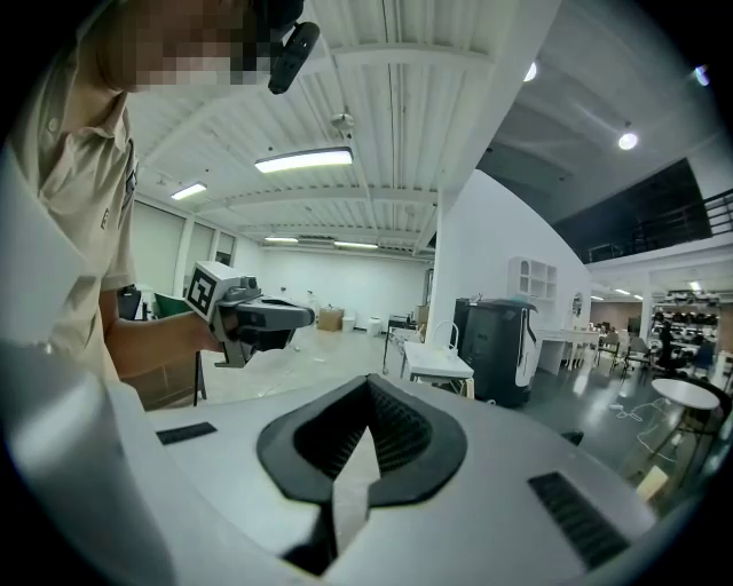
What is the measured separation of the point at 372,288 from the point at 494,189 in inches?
164.57

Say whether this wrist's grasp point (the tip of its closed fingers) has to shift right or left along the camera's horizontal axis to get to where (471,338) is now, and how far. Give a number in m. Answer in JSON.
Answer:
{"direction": "right", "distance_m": 1.100}

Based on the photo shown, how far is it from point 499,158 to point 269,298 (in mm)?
7574

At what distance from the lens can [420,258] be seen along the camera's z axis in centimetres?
517.3

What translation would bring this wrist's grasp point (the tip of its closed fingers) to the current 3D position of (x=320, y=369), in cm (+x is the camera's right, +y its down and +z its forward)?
(-77.0, 120.4, 243.9)

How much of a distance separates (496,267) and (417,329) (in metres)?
1.76

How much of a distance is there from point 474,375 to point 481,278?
177.7cm

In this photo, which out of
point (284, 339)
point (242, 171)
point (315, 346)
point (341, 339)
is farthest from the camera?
point (341, 339)

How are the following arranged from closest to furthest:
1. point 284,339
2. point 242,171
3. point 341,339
1. point 284,339
2. point 242,171
3. point 341,339

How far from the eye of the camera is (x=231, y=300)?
195 millimetres

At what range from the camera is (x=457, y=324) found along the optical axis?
6.579ft

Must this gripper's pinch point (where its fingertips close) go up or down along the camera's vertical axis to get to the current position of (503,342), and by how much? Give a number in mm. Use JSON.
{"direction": "down", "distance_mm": 434}

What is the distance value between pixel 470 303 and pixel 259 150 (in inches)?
124.03

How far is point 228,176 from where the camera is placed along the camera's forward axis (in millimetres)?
2107

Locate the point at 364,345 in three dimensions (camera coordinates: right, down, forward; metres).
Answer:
(-0.109, 1.371, 4.173)

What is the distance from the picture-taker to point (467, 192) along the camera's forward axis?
104.47 inches

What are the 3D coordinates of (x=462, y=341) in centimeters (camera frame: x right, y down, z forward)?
(109.4, 61.1, 185.1)

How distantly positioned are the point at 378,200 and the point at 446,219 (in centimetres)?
111.5

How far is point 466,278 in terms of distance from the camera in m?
2.64

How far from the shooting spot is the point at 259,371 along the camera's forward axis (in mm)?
2084

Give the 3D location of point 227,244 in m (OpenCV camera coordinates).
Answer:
(-4.592, -1.478, 4.587)

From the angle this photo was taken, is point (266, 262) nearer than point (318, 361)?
No

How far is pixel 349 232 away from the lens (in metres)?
4.30

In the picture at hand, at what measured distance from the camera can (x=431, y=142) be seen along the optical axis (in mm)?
1447

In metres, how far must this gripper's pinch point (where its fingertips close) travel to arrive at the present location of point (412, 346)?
1.80

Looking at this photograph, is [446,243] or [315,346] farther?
[315,346]

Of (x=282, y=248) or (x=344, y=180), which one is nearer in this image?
(x=344, y=180)
